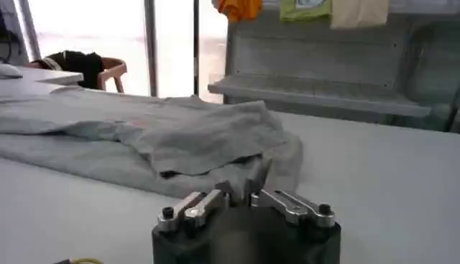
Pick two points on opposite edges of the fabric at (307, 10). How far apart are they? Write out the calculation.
Real span ≈ 18.6 cm
Edge pixels: (280, 10), (330, 10)
Span in pixels = 330 − 280 = 50 px
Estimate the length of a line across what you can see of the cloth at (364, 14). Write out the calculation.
Real span ≈ 19.5 cm
Edge pixels: (332, 14), (387, 14)
Span in pixels = 387 − 332 = 55 px
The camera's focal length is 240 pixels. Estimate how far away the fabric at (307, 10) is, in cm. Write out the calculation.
Distance = focal length × real span / span in pixels = 240 × 18.6 / 50 = 89.3 cm
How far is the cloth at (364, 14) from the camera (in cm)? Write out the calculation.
Distance = focal length × real span / span in pixels = 240 × 19.5 / 55 = 85.1 cm
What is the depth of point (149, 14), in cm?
168.1
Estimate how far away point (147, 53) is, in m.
1.794
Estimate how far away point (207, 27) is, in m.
1.584
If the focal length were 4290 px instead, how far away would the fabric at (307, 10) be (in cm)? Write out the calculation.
Distance = focal length × real span / span in pixels = 4290 × 18.6 / 50 = 1595.9 cm
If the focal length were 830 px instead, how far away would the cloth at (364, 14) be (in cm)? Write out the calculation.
Distance = focal length × real span / span in pixels = 830 × 19.5 / 55 = 294.3 cm
